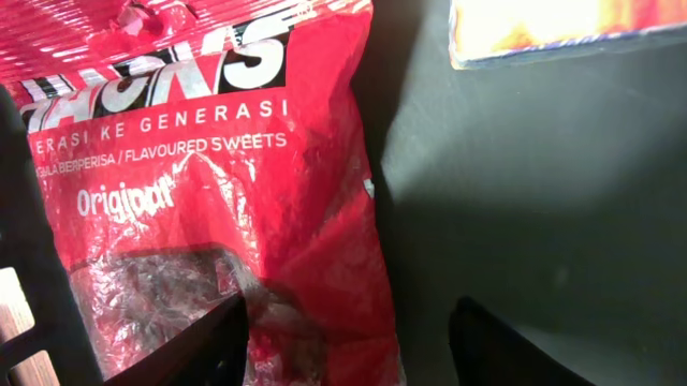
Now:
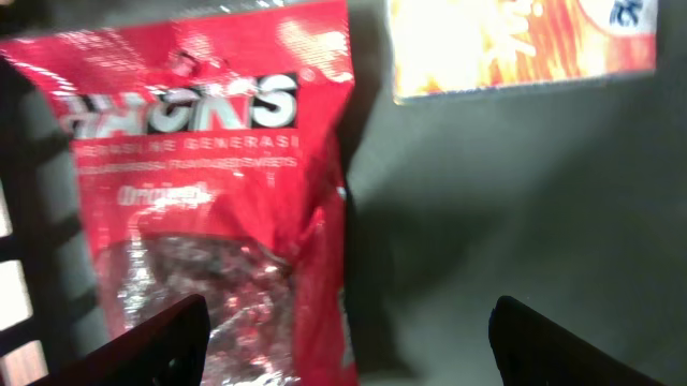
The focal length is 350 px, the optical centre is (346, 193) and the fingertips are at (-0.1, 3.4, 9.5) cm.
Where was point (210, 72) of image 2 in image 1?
[174, 25]
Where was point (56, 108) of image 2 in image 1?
[16, 99]
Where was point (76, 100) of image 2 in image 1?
[33, 86]
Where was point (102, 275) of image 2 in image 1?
[78, 298]
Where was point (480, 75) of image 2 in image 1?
[609, 13]
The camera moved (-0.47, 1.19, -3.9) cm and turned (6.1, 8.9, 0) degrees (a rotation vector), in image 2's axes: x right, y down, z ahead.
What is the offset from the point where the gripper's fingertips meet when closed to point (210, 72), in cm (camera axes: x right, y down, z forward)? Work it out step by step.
Same point in image 1: (174, 25)
Lens distortion: small
Without the rotation = (174, 25) rotated by (-6.1, -8.9, 0) degrees = (111, 56)
Disparity in x = 111 - 210 = -99 px
Pixels from centre = 111 - 346 = -235 px
Depth = (focal length * move right - pixels from centre * move ahead) / disparity = (350 * (-0.47) - (-235) * (-3.9)) / (-99) = (-164.5 - 916.5) / (-99) = -1081 / (-99) = 10.9 cm
Right of the camera = (x - centre x) * depth / focal length = (210 - 346) * 10.9 / 350 = -4.2 cm
Down from the camera = (y - centre y) * depth / focal length = (72 - 193) * 10.9 / 350 = -3.8 cm
Offset = (right, down, depth) - fingertips = (-4.2, -3.8, 10.9) - (-0.1, 3.4, 9.5) = (-4.1, -7.2, 1.4) cm
Is that point where the fingertips would close? no
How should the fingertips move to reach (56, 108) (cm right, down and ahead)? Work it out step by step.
Same point in image 1: (16, 99)
Lens distortion: small
Without the rotation = (16, 99) rotated by (-6.1, -8.9, 0) degrees = (-94, 125)
Disparity in x = -94 - 56 = -150 px
Pixels from centre = -94 - 346 = -440 px
Depth = (focal length * move right - pixels from centre * move ahead) / disparity = (350 * (-0.47) - (-440) * (-3.9)) / (-150) = (-164.5 - 1716) / (-150) = -1880.5 / (-150) = 12.5 cm
Right of the camera ~ -10.5 cm
Down from the camera ~ -3.1 cm
Offset = (right, down, depth) - fingertips = (-10.5, -3.1, 12.5) - (-0.1, 3.4, 9.5) = (-10.4, -6.5, 3.0) cm
Is that point where the fingertips would close? no
